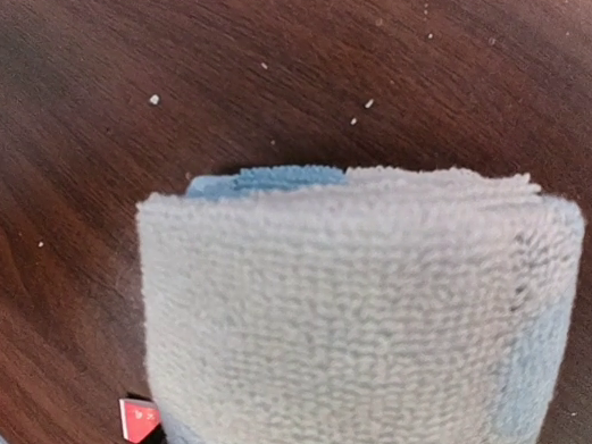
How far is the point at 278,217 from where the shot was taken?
0.055 meters

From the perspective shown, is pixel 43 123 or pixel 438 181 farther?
pixel 43 123

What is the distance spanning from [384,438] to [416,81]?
0.257 feet

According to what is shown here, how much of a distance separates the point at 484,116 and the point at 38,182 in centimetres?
13.4

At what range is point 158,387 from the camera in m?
0.065

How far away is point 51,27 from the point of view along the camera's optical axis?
0.103 metres

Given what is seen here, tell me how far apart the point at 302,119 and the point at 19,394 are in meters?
0.149

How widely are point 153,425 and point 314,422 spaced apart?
0.079 m

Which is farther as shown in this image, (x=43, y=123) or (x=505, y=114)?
(x=43, y=123)

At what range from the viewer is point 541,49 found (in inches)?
3.17

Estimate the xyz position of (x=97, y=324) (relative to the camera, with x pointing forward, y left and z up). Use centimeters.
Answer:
(10.6, 6.2, -3.2)

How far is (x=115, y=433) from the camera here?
0.359 ft

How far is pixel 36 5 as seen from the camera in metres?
0.104

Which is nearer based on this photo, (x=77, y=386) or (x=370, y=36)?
(x=370, y=36)

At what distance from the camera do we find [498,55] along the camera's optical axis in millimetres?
83

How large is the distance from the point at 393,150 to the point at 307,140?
0.021 metres

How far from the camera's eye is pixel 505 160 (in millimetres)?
85

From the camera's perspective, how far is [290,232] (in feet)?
0.176

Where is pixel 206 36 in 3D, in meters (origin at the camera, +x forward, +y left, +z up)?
(0.095, 0.025, 0.050)

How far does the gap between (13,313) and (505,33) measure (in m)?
0.182

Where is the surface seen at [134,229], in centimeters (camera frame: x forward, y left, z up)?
(10.2, 4.5, -0.2)
